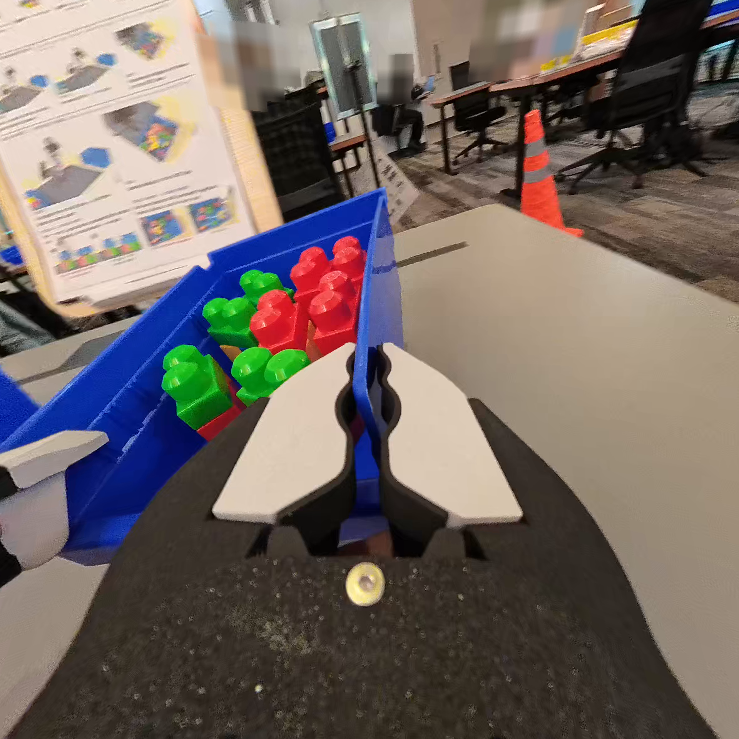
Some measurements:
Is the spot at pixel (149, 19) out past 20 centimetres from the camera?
Yes

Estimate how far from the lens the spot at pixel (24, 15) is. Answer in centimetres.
Approximately 37.5 centimetres

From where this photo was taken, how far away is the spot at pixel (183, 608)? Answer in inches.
Approximately 1.8 inches

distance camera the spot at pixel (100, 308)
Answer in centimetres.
Approximately 41.9 centimetres

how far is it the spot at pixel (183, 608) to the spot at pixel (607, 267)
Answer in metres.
Approximately 0.507 metres

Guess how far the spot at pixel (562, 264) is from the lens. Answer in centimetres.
Approximately 42.6 centimetres

